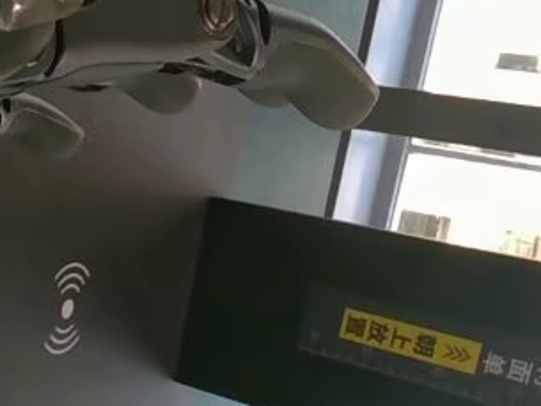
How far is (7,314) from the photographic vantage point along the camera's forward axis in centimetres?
39.1

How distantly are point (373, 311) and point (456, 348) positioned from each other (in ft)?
0.20

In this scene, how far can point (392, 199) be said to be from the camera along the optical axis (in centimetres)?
365.1

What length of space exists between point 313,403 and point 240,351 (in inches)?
2.64

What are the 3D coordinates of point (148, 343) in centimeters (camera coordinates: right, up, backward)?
(-9.1, -10.4, -55.4)

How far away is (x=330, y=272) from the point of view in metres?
0.55

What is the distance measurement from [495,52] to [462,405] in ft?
11.15

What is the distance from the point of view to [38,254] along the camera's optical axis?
1.333ft

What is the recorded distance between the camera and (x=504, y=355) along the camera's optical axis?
508 mm

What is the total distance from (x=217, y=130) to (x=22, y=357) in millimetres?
260

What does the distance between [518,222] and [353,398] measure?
3.15m

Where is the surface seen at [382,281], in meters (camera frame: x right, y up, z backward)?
(0.075, -0.055, -0.539)

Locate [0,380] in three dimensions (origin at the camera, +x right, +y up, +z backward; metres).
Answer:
(-0.147, -0.096, -0.395)

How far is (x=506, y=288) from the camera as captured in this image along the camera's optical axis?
1.679ft

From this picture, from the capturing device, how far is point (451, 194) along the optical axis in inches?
142.12

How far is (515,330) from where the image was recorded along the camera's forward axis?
1.666ft

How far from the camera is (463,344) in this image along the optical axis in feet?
1.70
